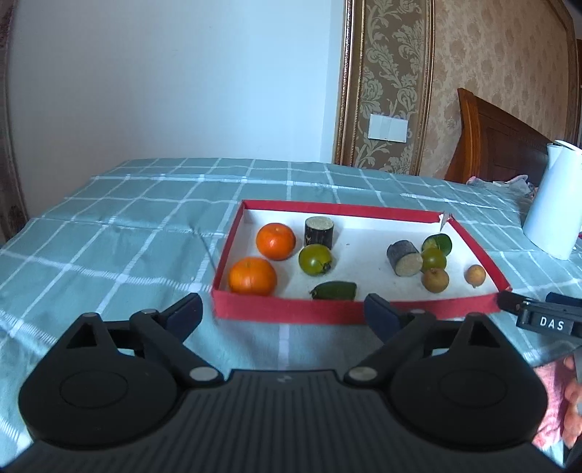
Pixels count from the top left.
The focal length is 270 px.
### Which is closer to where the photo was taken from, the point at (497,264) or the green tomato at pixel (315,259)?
The green tomato at pixel (315,259).

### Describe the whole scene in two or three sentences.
A red-rimmed tray with a white inside holds orange and green round fruits or vegetables and a few greyish objects, on a teal checked cover. Black gripper jaws reach in from the bottom of the view. Behind are a pale wall, patterned panels, a curved wooden headboard-like piece and a white jug-like container on the right.

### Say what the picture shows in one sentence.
The picture shows a black gripper in front of a red and white tray of assorted round produce and small objects on a checked cover in a room.

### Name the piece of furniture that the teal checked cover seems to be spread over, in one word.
bed

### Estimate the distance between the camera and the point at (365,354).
~0.198 meters.

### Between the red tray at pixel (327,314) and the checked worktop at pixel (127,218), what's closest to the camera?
The red tray.

